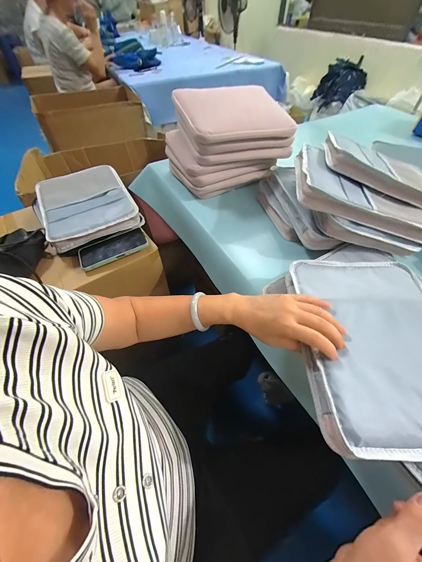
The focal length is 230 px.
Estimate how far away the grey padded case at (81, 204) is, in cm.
62.0
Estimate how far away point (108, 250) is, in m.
0.543
